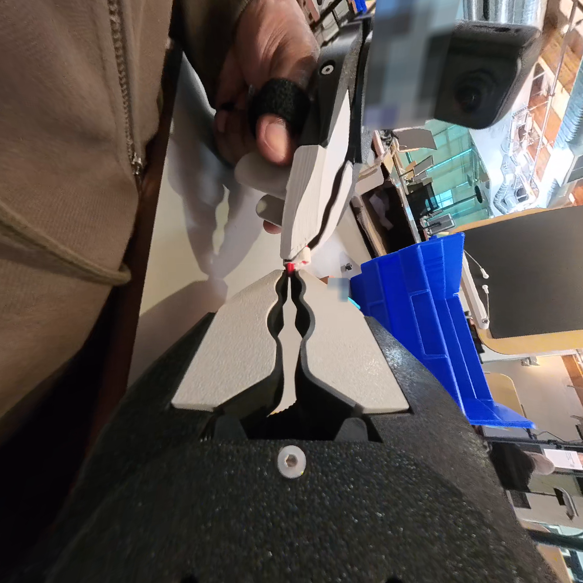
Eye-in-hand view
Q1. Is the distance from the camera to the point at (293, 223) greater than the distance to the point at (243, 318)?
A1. yes

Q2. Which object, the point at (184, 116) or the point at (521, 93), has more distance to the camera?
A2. point at (521, 93)

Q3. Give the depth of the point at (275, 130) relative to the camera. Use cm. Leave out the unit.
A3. 12.6

